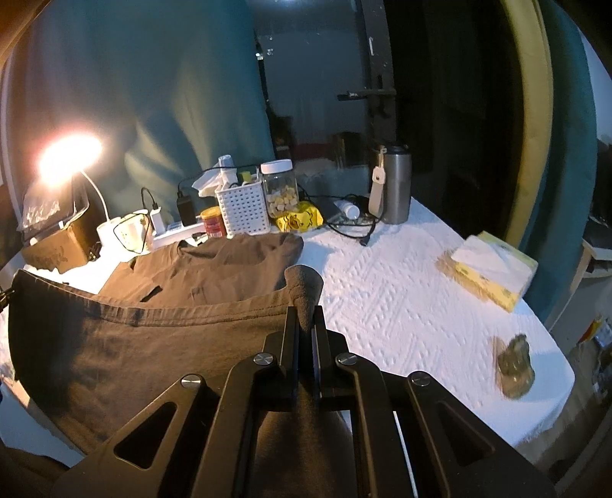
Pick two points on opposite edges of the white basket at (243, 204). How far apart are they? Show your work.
Actual span ≈ 9.7 cm
Edge pixels: (222, 217), (266, 204)
Span in the image = √((266 - 222)² + (217 - 204)²) = 46 px
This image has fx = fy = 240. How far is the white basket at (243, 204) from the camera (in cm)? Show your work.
Depth = focal length × actual span / span in the image = 240 × 9.7 / 46 = 50.6 cm
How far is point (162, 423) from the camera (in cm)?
4.7
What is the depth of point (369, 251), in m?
0.405
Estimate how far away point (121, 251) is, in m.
0.521
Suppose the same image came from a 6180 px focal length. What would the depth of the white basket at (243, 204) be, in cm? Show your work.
Depth = focal length × actual span / span in the image = 6180 × 9.7 / 46 = 1303.2 cm
